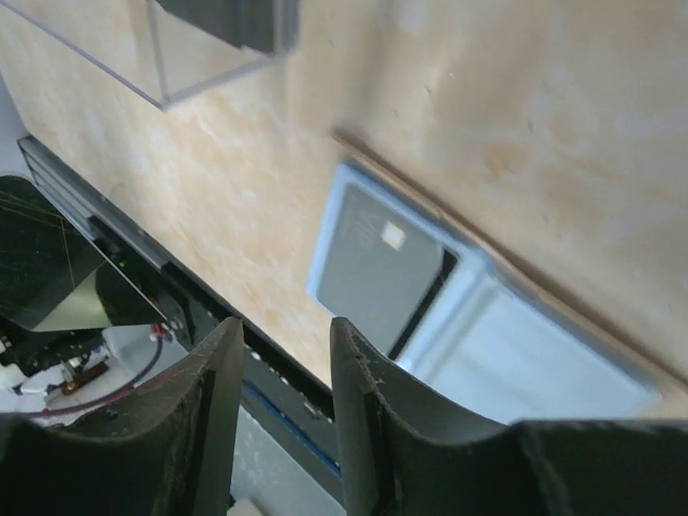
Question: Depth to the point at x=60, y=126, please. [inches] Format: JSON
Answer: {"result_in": 18}

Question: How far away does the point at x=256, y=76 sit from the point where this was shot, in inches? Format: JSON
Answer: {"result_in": 8}

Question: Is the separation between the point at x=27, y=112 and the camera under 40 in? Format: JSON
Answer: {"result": true}

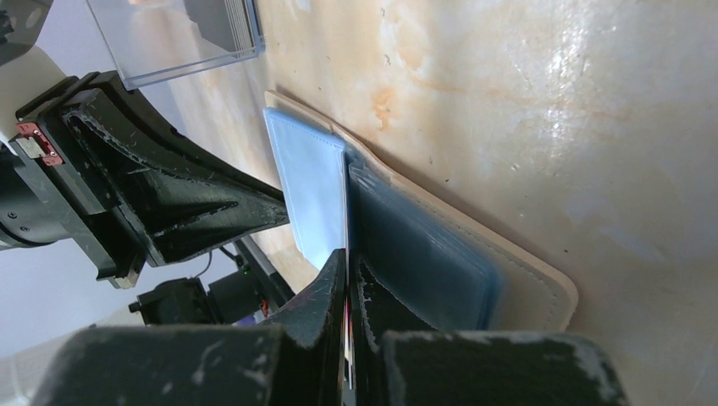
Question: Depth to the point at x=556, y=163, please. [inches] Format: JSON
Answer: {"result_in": 3}

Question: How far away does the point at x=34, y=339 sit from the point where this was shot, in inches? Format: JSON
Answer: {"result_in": 26}

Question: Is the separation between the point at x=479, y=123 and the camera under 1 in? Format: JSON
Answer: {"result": false}

